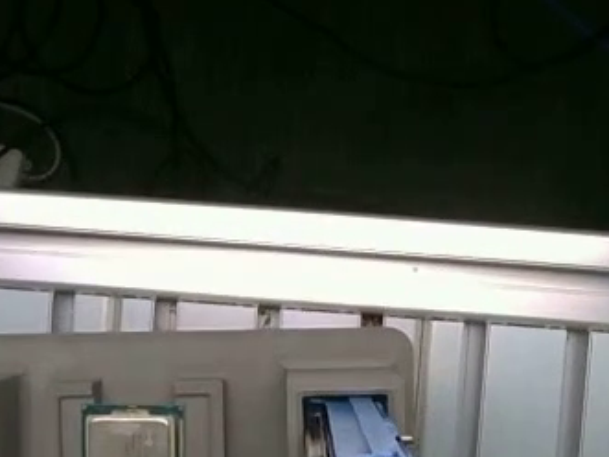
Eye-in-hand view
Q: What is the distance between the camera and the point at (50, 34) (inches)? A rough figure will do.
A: Looks like 45 inches.
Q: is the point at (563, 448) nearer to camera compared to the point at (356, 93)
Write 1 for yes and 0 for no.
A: 1
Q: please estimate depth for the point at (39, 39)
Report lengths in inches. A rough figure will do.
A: It's roughly 45 inches from the lens.
